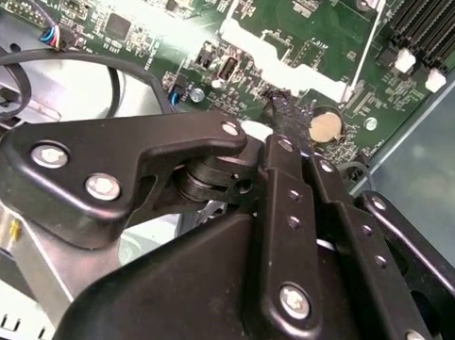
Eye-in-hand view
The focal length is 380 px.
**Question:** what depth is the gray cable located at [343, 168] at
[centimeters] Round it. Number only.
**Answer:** 22

